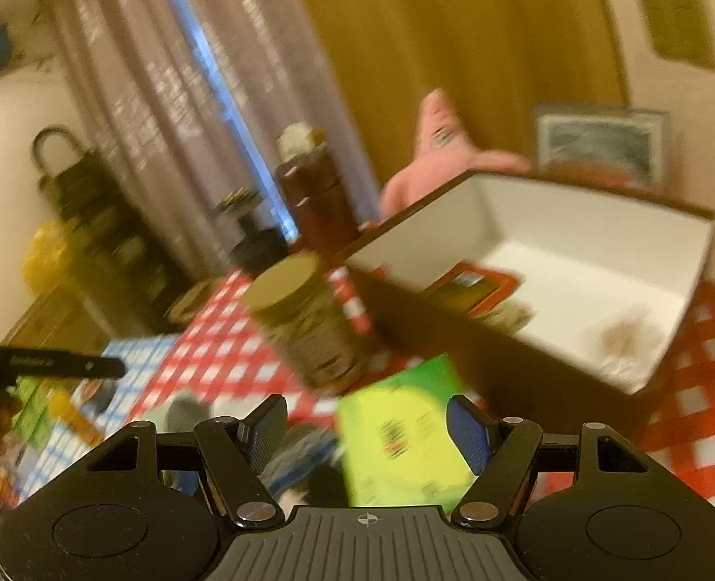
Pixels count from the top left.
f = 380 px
The difference in camera distance, the point at 188,73 minus the green-yellow packet @ 404,432, is 47.6 inches.
The vector from the orange-red packet @ 475,285 to the green-yellow packet @ 404,432 has a length of 11.0 inches.
By my estimate, the brown box @ 520,361 is 9.3 inches from the camera.
In the depth comparison of the point at 81,426 and the orange-red packet @ 475,285, the closer one is the orange-red packet @ 475,285.
From the viewpoint of this photo, the point at 214,108 is 60.8 inches away.
